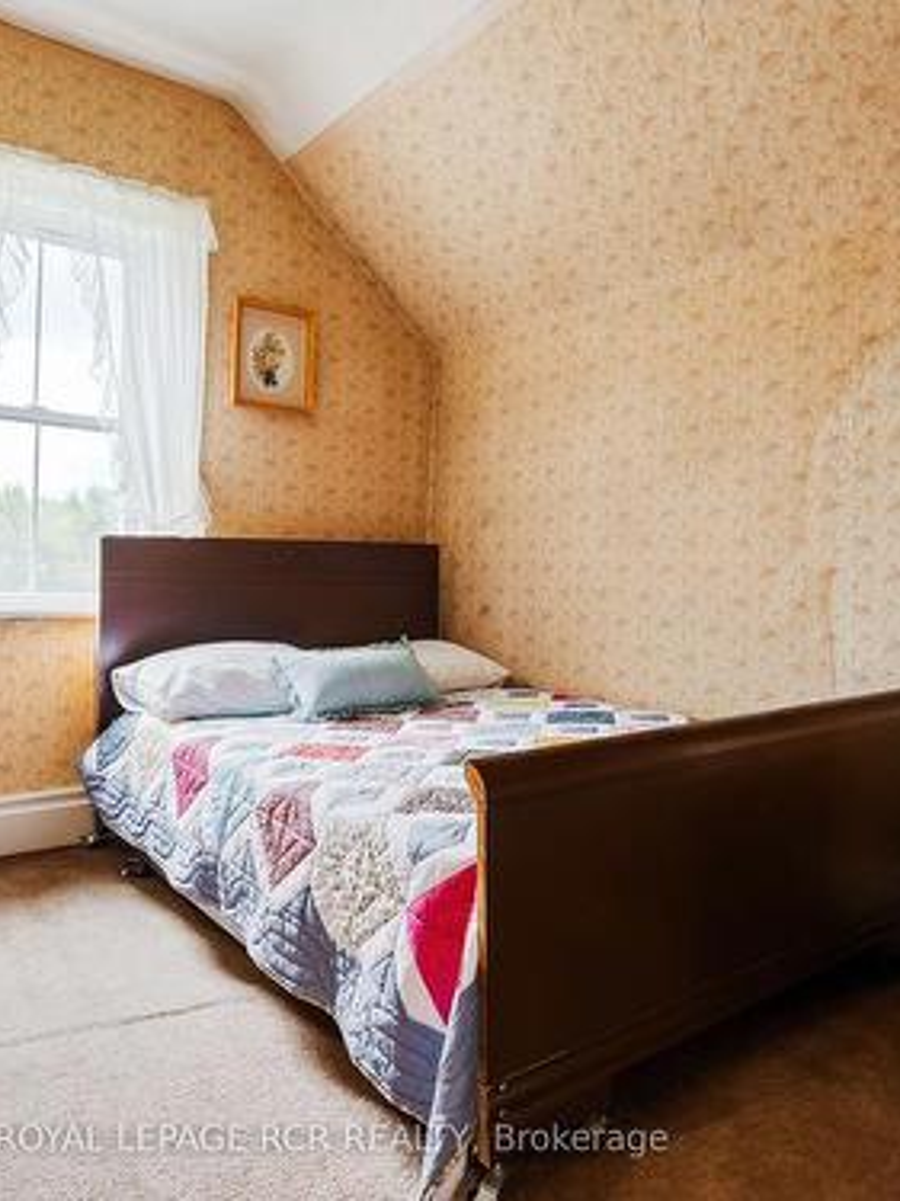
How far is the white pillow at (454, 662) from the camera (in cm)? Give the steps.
Opposite edges: (410, 644), (510, 674)
Actual size ~ 40.1 cm
Size in the image = sqrt((510 - 410)**2 + (674 - 644)**2) = 104 px
Focal length ~ 860 px
Depth = focal length * actual size / size in the image = 860 * 40.1 / 104 = 331.6 cm
